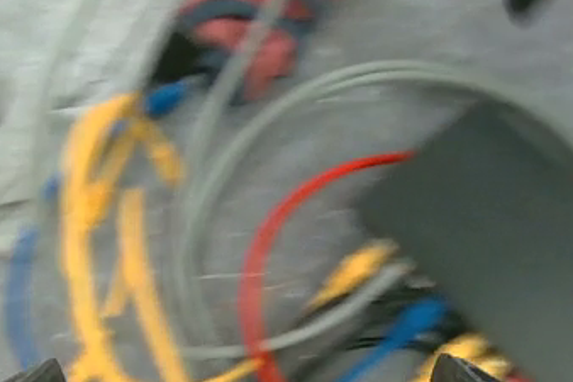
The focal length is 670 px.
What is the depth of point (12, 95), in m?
0.41
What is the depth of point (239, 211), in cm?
41.4
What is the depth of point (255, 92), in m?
0.43
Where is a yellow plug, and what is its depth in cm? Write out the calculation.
Position in the image: (363, 264)
Edge pixels: (308, 307), (387, 243)
Span in the image = √((387 - 308)² + (307 - 243)²) = 102 px
True span ≈ 5.7 cm
Depth = focal length × true span / span in the image = 670 × 5.7 / 102 = 37.4 cm
